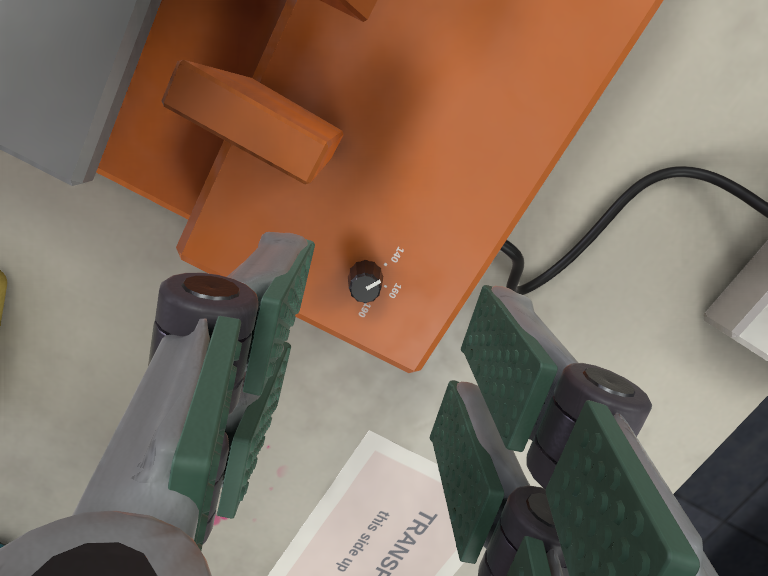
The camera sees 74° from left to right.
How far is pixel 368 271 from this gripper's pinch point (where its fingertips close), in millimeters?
80

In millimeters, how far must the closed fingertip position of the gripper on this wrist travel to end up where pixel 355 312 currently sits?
96

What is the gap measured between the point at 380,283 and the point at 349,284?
1.2 centimetres

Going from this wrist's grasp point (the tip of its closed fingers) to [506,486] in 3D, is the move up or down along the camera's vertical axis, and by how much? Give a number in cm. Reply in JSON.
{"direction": "down", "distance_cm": 2.2}

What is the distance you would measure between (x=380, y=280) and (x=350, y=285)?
13 millimetres

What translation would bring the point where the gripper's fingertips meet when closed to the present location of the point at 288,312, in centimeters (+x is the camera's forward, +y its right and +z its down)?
(-2.5, -1.7, -1.7)

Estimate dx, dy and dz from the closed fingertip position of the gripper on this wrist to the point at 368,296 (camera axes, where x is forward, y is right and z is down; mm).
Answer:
(74, -4, -19)

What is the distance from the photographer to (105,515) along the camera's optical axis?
0.130 ft

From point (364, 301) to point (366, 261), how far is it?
1.9cm

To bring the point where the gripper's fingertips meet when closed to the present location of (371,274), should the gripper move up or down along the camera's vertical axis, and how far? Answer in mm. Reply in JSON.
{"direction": "up", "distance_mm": 27}

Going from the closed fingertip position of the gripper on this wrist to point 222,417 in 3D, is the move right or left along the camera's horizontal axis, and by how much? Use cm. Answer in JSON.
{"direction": "left", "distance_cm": 1.7}

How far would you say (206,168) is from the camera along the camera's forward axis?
0.25 m

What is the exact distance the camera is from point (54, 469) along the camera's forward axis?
1.135 ft

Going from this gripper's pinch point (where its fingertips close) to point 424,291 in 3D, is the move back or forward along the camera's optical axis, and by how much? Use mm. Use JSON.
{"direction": "forward", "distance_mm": 92}

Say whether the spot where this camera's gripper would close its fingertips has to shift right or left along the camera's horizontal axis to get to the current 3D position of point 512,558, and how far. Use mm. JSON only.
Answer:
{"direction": "right", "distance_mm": 27}

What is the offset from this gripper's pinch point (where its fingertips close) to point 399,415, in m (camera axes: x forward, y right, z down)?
(0.211, 0.012, 0.062)

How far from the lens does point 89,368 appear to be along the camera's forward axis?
0.32m

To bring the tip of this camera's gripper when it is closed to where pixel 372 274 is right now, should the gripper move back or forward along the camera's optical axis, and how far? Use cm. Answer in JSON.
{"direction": "forward", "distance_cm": 7.2}

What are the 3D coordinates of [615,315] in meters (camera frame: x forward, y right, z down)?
(0.318, 0.144, 0.017)

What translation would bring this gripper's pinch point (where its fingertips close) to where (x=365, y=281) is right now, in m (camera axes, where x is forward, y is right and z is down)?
(0.072, -0.006, -0.024)
